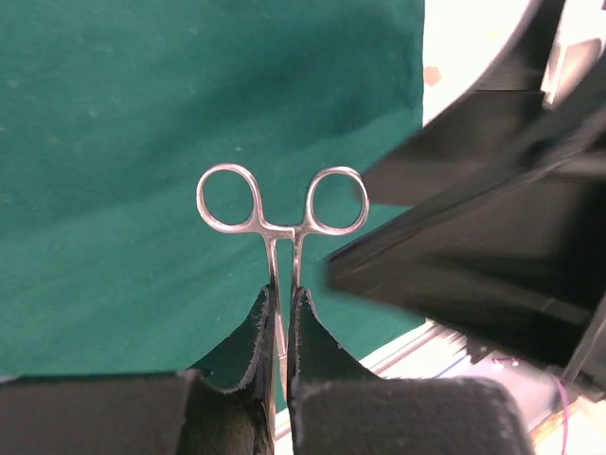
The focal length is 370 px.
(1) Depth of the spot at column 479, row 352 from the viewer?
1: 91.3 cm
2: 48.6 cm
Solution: 2
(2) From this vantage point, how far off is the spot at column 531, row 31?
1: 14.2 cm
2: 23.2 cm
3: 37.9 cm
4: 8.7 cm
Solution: 1
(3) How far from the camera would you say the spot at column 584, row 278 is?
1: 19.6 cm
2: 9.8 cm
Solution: 2
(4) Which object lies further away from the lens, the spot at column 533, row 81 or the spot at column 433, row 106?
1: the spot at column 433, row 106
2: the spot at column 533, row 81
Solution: 1
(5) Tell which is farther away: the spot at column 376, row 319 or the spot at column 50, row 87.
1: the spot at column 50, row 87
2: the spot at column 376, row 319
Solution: 2
